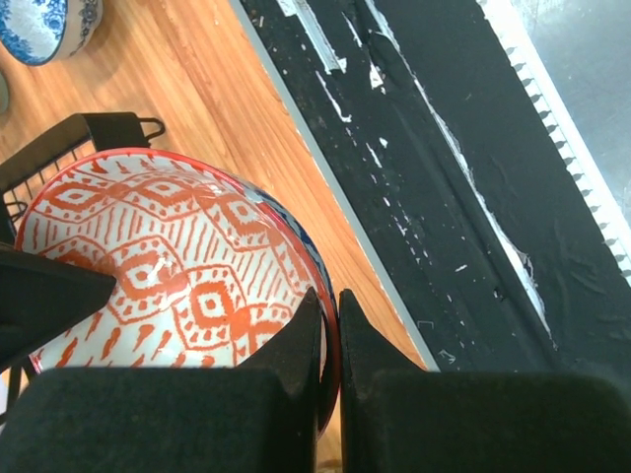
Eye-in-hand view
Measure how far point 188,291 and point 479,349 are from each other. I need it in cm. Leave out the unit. 22.1
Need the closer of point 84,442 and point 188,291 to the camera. point 84,442
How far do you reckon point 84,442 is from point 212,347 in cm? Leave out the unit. 15.6
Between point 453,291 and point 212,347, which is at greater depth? point 453,291
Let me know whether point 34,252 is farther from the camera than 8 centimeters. Yes.
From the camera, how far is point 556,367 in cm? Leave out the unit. 27.8
